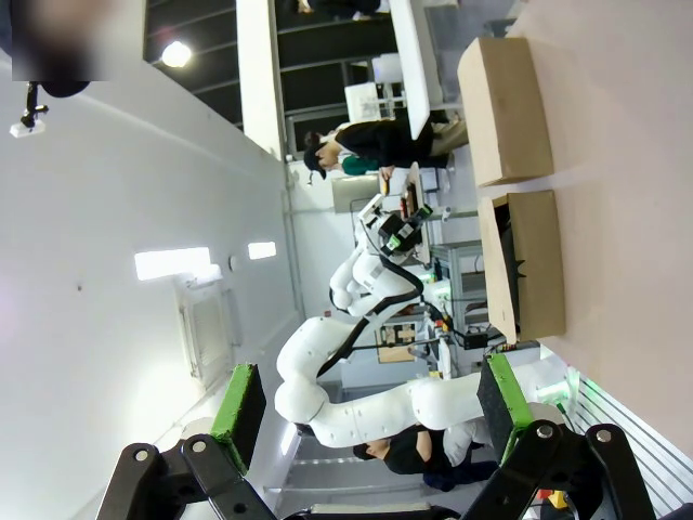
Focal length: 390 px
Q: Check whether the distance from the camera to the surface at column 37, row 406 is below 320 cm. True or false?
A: True.
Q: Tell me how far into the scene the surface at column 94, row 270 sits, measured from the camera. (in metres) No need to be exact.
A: 1.81
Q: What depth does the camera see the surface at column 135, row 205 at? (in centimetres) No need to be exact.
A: 223
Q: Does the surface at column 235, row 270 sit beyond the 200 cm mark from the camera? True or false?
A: True.
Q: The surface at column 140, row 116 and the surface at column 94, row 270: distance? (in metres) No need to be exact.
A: 1.12
